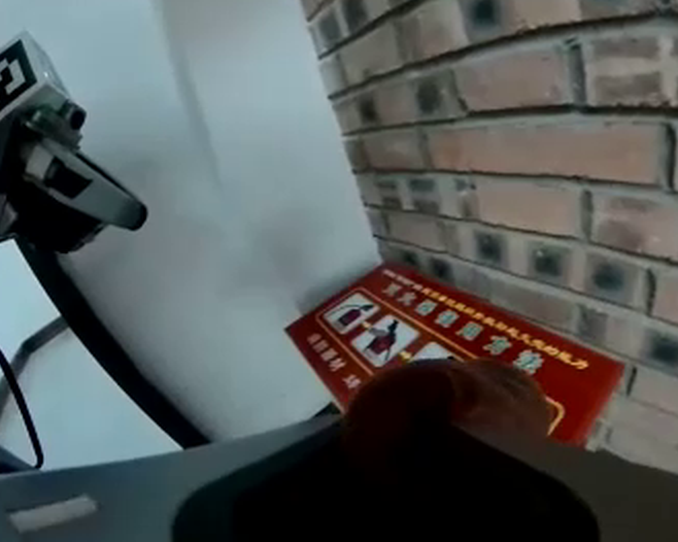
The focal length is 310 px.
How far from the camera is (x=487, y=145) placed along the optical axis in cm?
26.7

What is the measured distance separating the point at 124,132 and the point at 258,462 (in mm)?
617

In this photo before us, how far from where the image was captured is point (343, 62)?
1.238ft

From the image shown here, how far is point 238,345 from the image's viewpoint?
69.7cm

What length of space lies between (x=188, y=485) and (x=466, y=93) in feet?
1.07

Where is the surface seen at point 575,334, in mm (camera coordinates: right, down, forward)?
(259, 74, 281)

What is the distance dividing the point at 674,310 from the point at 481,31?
297 mm

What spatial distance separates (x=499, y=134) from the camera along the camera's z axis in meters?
0.25

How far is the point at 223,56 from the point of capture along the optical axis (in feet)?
1.23

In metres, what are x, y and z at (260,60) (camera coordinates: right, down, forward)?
(-0.119, -0.292, 0.390)

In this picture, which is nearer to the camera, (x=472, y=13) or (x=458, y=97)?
(x=472, y=13)

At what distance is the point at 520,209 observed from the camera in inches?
10.65

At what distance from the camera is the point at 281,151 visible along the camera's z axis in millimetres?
439

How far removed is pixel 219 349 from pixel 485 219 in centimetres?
60.4

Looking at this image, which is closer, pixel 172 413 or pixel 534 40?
pixel 534 40

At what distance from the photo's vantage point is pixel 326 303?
0.47 m

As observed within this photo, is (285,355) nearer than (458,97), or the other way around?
(458,97)
